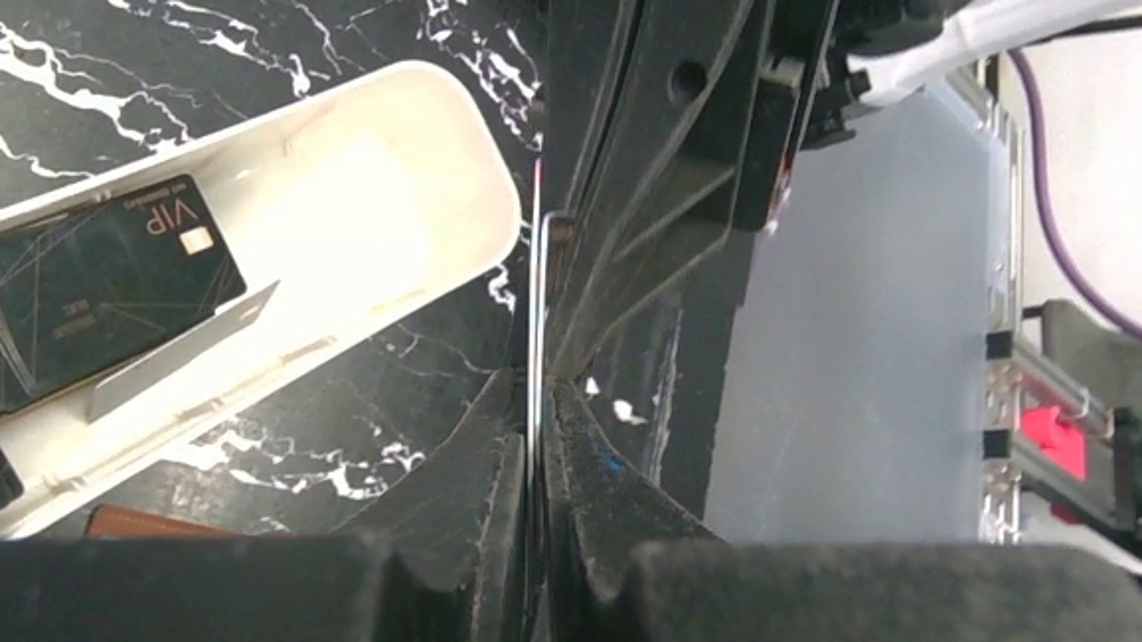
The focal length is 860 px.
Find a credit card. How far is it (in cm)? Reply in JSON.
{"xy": [76, 291], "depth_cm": 30.8}
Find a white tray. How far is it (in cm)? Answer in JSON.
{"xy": [354, 182], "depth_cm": 45.2}
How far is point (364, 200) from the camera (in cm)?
45.4
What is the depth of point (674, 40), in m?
0.18
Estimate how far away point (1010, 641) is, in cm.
3.1
